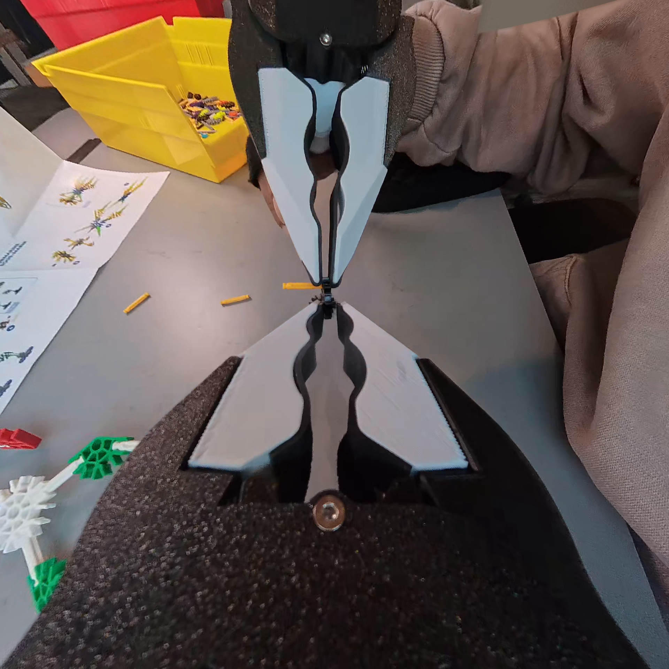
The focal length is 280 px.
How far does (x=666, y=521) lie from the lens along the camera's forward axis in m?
0.118

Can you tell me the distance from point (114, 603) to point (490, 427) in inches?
3.19

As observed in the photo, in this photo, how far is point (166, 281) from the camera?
273 mm

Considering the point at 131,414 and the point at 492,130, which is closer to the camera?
the point at 131,414

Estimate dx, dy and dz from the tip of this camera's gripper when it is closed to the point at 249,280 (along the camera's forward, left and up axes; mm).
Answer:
(111, 80, 36)

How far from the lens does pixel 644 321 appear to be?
138 millimetres

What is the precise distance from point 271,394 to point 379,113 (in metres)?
0.147

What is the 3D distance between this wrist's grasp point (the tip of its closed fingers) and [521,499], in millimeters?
113

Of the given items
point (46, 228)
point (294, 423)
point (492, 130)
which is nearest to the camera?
point (294, 423)

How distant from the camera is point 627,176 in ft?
0.960

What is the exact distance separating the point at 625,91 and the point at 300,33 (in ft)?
0.808

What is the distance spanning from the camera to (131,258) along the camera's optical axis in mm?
296

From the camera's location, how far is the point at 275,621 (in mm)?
40

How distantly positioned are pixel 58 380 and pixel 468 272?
34.8 cm

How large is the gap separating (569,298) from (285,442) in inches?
9.52

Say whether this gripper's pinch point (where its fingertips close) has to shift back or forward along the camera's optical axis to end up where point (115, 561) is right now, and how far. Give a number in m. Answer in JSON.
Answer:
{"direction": "back", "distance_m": 0.104}

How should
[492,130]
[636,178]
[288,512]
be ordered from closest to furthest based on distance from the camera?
[288,512], [492,130], [636,178]

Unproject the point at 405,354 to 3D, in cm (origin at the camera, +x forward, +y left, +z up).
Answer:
(9.9, -2.5, -0.7)

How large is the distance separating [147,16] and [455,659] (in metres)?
0.784

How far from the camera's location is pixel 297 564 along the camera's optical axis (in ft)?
0.149

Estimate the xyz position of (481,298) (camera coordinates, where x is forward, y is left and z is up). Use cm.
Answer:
(22.7, -11.9, 2.9)

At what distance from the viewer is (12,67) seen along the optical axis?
2561 mm

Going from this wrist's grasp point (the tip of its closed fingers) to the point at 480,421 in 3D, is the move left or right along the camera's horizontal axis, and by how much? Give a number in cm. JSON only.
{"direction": "right", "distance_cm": 3.9}

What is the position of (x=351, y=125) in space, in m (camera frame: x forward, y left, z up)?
(0.139, -0.008, 0.103)

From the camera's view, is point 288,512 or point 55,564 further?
point 55,564

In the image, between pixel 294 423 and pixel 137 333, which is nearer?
pixel 294 423

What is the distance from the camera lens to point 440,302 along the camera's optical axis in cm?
22.8
